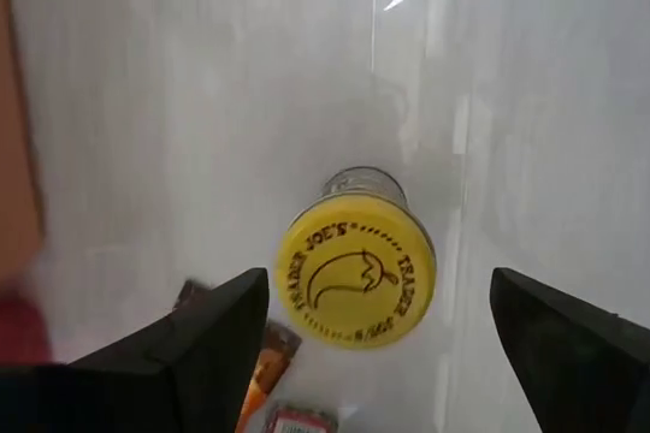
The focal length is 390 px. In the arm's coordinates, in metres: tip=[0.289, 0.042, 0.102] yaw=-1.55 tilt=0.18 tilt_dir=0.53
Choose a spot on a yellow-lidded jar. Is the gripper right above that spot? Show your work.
Yellow-lidded jar: at (356, 271)
Where the gripper would land: (384, 282)
Offset right in the image ≈ -0.008 m
Offset up in the image ≈ 0.004 m
Image right, in the arm's axes = (cos(yaw), sin(yaw)) = (cos(-1.55), sin(-1.55)) = (0.021, -1.000)
Image up, in the arm's axes = (-sin(yaw), cos(yaw)) = (1.000, 0.021)
Move = offset right × image right + offset up × image up = -0.008 × (0.021, -1.000) + 0.004 × (1.000, 0.021) = (0.004, 0.008) m
Goal = tip + move = (0.289, 0.042) + (0.004, 0.008) = (0.293, 0.050) m
Length of the move = √(0.004² + 0.008²) = 0.009 m
Lined up (within 0.02 m)? 0.009 < 0.02, so yes
